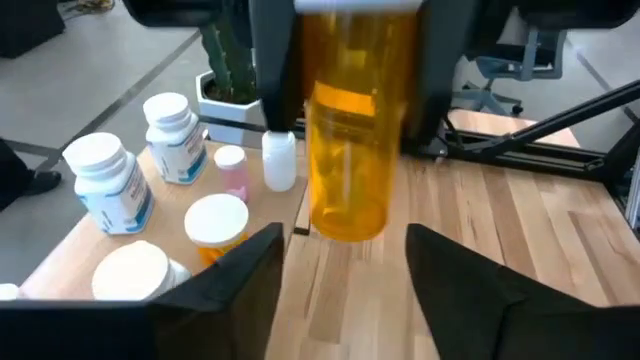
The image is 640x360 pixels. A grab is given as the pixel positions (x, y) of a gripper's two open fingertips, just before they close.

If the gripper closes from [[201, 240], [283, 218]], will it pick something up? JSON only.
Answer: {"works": false, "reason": "finger_hits_object"}

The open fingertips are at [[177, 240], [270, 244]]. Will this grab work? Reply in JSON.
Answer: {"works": true}

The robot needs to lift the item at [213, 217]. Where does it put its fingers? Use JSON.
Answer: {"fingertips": [[179, 254], [264, 227]]}

